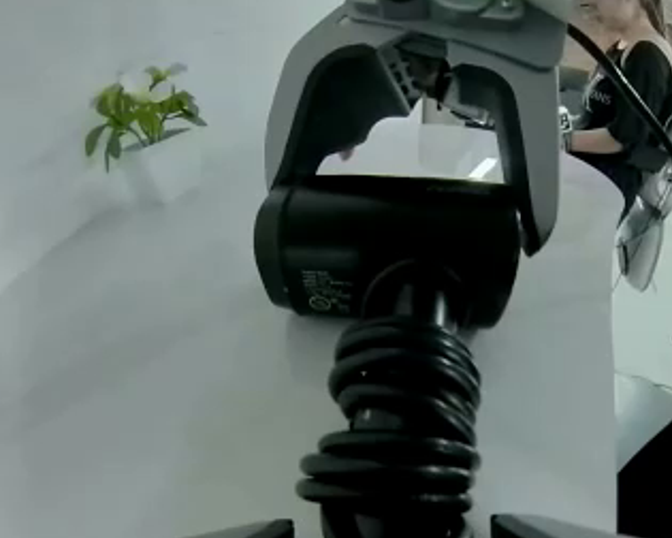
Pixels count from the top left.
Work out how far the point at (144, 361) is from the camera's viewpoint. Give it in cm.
16.7
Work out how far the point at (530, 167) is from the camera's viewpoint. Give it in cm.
12.9
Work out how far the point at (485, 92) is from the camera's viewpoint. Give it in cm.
15.1
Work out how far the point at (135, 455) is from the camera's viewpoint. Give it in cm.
12.1
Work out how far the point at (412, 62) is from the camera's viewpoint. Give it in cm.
16.8
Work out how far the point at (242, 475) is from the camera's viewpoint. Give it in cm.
11.1
